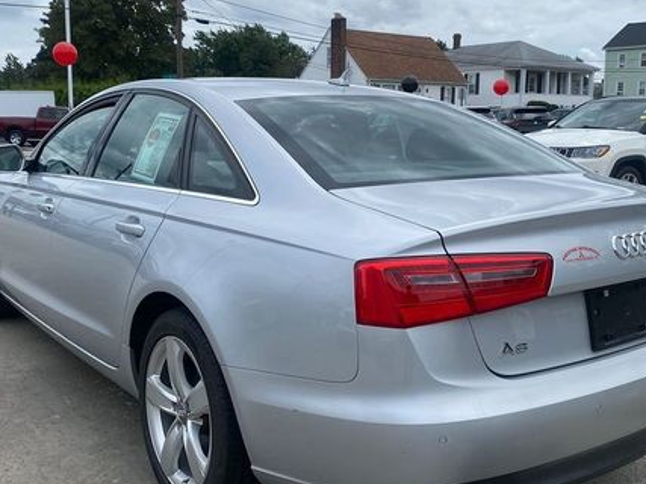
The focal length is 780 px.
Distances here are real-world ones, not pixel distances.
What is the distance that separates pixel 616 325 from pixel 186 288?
1.41 metres

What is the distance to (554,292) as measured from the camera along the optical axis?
7.34 feet

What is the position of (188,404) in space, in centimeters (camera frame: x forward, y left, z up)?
(281, 48, -58)

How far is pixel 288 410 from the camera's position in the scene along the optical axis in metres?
2.33

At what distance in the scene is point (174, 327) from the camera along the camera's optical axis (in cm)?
277

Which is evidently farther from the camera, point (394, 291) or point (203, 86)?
point (203, 86)

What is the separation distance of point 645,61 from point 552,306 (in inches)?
3066

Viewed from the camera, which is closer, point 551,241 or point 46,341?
point 551,241

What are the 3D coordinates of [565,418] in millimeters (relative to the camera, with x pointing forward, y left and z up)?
(2205, -688, -501)

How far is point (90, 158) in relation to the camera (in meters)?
3.91

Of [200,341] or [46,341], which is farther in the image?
[46,341]

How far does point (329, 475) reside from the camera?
2.28m

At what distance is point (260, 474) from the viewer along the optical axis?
2.49m

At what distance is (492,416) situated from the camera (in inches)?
82.7

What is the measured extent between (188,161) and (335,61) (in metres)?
49.6

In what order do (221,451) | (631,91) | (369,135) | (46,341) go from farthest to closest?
(631,91)
(46,341)
(369,135)
(221,451)

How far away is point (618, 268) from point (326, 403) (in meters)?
0.98

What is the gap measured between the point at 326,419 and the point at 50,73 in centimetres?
7093

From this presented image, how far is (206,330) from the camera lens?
257 centimetres

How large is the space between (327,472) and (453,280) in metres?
0.68

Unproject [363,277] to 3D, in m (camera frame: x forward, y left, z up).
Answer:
(2.14, -0.11, -0.10)

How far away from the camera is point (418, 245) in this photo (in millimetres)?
2143

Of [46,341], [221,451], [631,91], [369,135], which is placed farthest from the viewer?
[631,91]
